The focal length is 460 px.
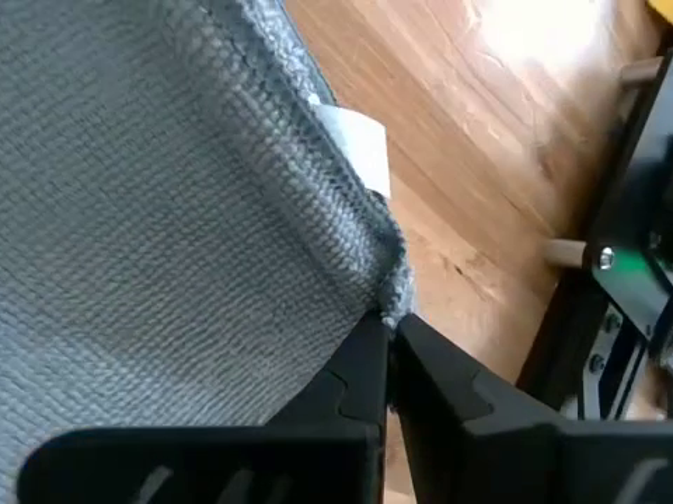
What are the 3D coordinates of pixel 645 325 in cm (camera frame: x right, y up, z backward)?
(15.0, -3.6, -21.5)

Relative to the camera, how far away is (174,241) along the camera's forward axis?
11.3 cm

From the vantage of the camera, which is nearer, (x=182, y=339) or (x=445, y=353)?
(x=445, y=353)

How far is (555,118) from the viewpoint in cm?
19.8

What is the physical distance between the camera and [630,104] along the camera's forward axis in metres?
0.231

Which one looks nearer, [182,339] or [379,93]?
[182,339]

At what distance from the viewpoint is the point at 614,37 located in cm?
21.7

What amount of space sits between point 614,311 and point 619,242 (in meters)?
0.032

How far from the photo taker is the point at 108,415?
0.109 m

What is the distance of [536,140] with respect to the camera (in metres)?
0.193

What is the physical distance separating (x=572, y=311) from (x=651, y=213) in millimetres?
58

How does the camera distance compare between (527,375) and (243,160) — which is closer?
(243,160)

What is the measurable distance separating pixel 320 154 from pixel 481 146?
83 mm

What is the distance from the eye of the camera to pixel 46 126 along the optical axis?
0.097 meters

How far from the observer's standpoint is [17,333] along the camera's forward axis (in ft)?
0.327

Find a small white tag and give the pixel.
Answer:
(359, 140)

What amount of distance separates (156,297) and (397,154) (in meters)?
0.088

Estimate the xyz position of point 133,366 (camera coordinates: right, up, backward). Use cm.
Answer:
(-4.9, -2.8, -11.2)
